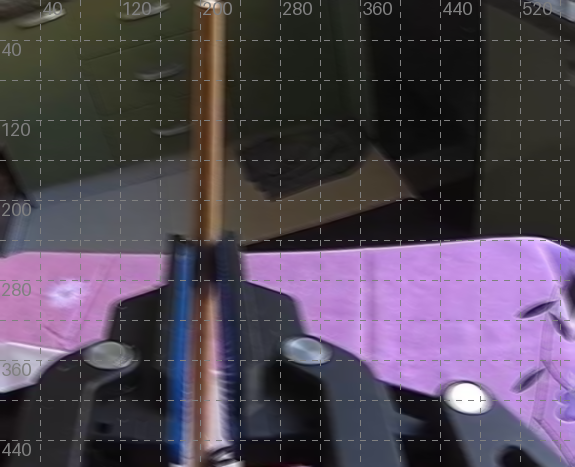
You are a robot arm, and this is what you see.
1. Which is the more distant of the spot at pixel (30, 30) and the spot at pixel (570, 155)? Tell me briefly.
The spot at pixel (30, 30), by depth.
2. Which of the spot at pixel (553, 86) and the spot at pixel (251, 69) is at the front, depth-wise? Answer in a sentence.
It looks like the spot at pixel (553, 86) is nearer.
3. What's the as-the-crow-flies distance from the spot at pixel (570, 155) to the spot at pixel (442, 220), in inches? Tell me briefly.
Around 26.4 inches.
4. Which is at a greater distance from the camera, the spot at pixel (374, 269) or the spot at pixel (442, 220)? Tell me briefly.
the spot at pixel (442, 220)
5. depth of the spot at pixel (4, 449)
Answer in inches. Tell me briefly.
Roughly 2.7 inches.
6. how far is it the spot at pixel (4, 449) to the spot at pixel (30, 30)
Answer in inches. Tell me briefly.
Close to 67.5 inches.
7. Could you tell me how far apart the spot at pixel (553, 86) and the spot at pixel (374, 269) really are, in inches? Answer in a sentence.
They're about 19.6 inches apart.
